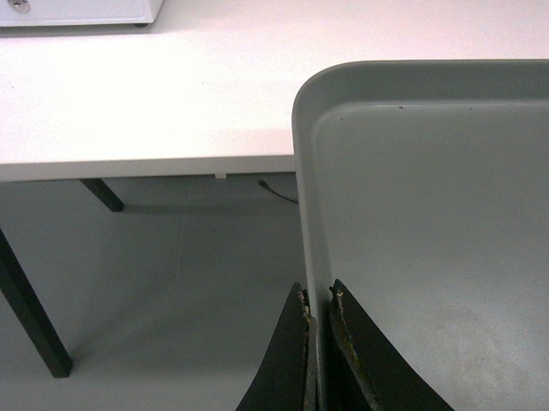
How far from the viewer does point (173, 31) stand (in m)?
0.483

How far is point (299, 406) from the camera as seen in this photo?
0.197ft

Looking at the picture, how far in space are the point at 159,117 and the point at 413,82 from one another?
25.9 cm

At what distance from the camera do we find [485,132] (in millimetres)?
150

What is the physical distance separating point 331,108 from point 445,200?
0.060 meters

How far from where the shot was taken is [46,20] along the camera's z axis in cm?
45.1

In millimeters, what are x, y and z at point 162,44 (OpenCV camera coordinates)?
(-140, -202, 456)

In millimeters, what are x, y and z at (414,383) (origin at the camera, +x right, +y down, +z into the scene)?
(25, 32, 63)

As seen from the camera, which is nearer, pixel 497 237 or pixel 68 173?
pixel 497 237

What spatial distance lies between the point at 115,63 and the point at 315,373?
17.65 inches

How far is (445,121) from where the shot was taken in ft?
0.511

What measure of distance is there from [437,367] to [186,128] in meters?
0.299

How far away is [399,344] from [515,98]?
13.5 cm

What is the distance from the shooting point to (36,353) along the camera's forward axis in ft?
3.037

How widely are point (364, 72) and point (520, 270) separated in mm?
97

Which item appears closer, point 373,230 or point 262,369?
point 262,369

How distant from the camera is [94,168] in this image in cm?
31.8

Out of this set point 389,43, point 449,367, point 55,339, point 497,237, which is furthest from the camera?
point 55,339

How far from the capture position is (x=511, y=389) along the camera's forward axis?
9.2 cm

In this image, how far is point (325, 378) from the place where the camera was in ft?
0.269

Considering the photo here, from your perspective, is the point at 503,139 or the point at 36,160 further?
the point at 36,160

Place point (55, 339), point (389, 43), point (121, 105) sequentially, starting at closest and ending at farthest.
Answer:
point (121, 105) < point (389, 43) < point (55, 339)

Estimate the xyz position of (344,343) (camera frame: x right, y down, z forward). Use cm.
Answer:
(1.5, 3.0, 7.7)
